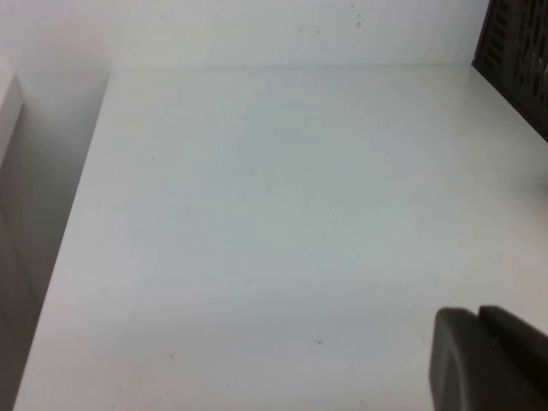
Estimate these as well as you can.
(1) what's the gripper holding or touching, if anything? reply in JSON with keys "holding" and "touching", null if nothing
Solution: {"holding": null, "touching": null}
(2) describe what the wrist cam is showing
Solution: A mostly bare white surface with a raised edge at the back, a dark textured object at the top right and the dark gripper tips at the bottom right.
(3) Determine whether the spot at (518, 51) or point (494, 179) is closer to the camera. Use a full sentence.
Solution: Between the spot at (518, 51) and point (494, 179), the one that comes first in depth is point (494, 179).
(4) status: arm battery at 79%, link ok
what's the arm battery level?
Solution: The arm battery is at 79%.
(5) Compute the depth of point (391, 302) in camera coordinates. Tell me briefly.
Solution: The camera's distance to point (391, 302) comes out to 0.320 m.
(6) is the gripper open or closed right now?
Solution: Looks closed
